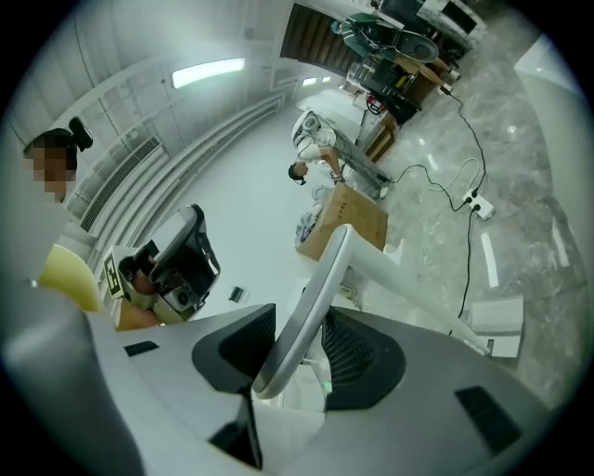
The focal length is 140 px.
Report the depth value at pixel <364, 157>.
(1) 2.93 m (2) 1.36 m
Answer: (2)
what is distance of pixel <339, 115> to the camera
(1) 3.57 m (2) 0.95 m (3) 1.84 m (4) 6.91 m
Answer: (1)
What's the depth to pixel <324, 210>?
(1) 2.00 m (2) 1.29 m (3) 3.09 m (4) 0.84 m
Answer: (2)
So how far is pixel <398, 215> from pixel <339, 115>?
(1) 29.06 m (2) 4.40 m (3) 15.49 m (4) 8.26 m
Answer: (2)
